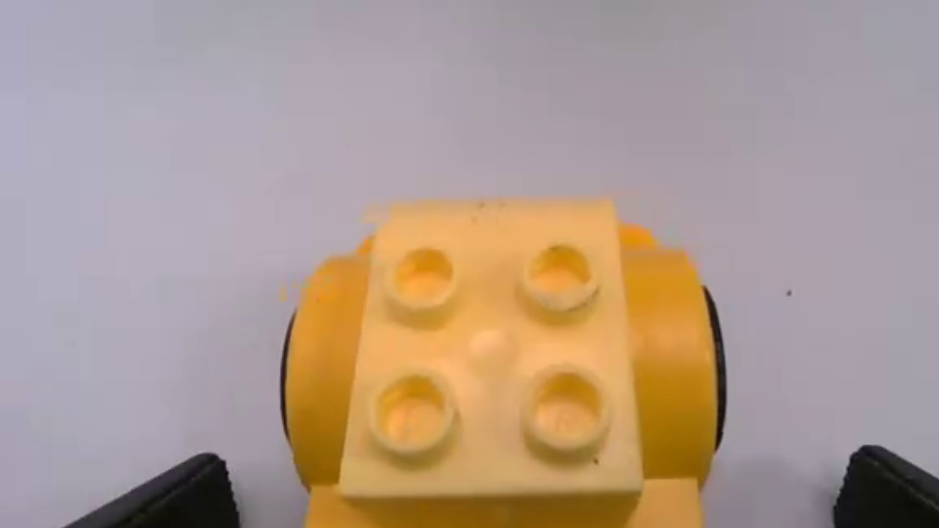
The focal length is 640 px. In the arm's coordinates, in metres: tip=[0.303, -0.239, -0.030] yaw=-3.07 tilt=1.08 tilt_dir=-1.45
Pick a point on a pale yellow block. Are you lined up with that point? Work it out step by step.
Pale yellow block: pixel (493, 486)
Where the gripper would land if it went straight down: (538, 486)
Gap right in the picture ≈ -0.003 m
Gap up in the picture ≈ -0.008 m
Picture right, in the arm's axes = (cos(yaw), sin(yaw)) = (cos(-3.07), sin(-3.07)) = (-0.997, -0.072)
Picture up, in the arm's axes = (-sin(yaw), cos(yaw)) = (0.072, -0.997)
Move = gap right × picture right + gap up × picture up = -0.003 × (-0.997, -0.072) + (-0.008) × (0.072, -0.997) = (0.002, 0.008) m
New position = tip + move = (0.303, -0.239) + (0.002, 0.008) = (0.305, -0.231) m
Length of the move = √(0.002² + 0.008²) = 0.008 m
Lined up (within 0.02 m)? 0.008 < 0.02, so yes
